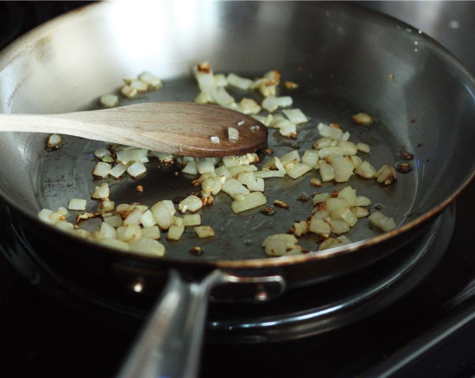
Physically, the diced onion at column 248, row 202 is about 18 mm in length.
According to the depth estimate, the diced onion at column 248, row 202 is 429 mm from the camera.
